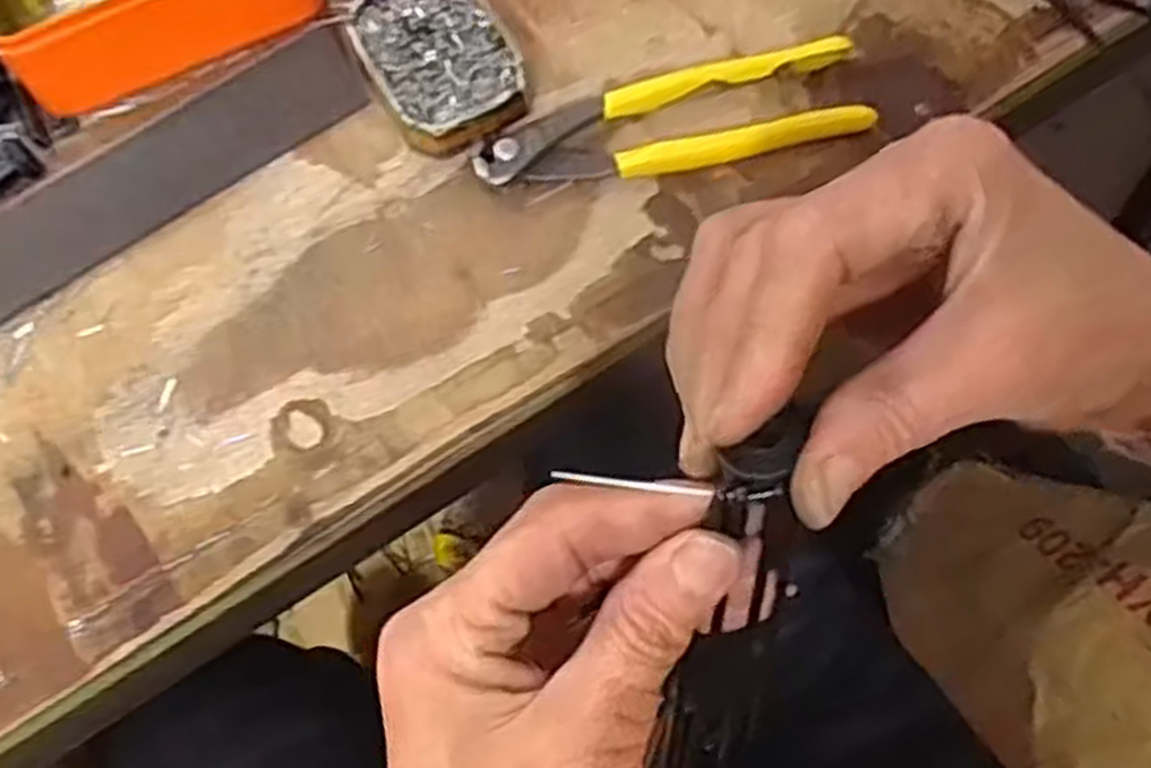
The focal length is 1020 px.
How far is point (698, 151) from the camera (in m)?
0.431
